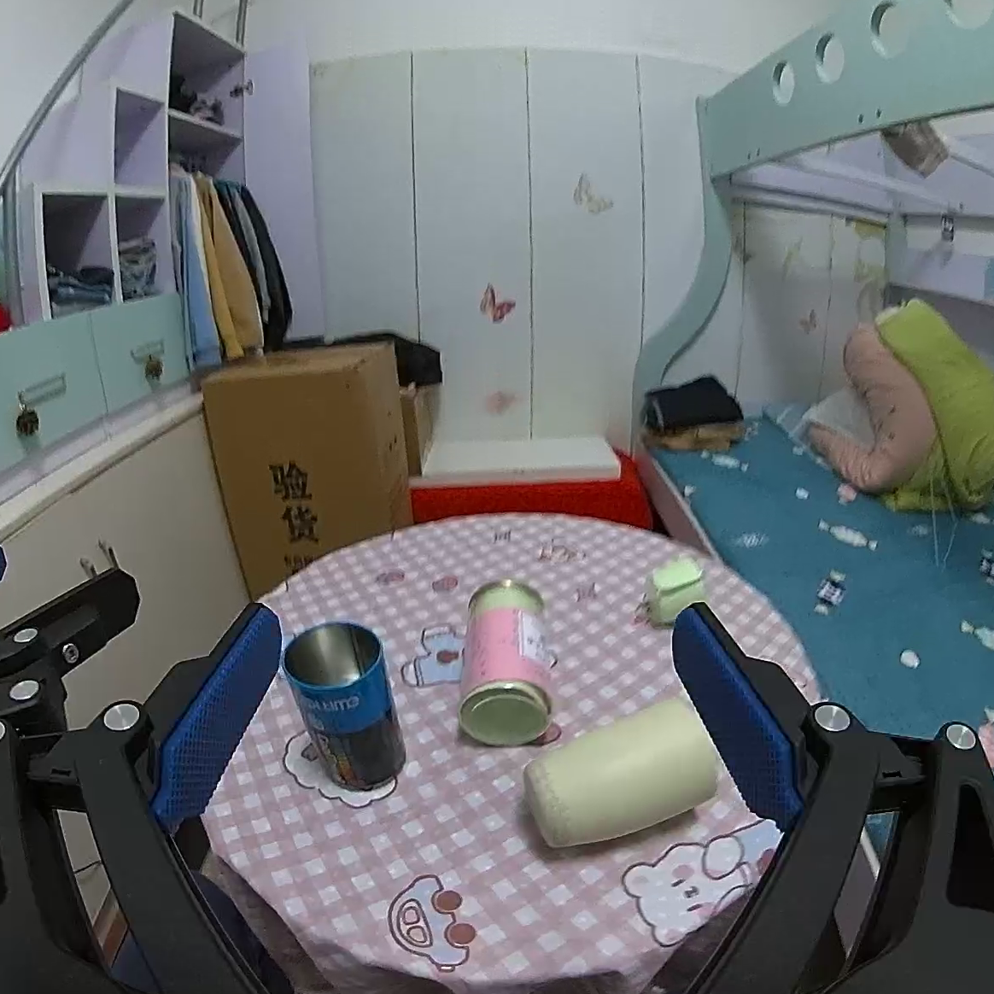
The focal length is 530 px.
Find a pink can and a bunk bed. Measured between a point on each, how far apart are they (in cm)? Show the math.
Pink can: pixel (505, 674), depth ≈ 34.5 cm
Bunk bed: pixel (903, 580), depth ≈ 85.8 cm
Difference in the image plane ≈ 93.5 cm
Depth difference = 85.8 − 34.5 = 51.3 cm
Distance = √(difference in the image plane² + depth difference²) = √(93.5² + 51.3²) = 106.6 cm
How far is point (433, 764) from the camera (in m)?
0.342
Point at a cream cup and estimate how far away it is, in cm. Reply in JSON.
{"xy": [621, 772], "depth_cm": 25.4}
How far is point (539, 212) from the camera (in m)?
1.653
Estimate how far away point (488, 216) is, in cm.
166.6
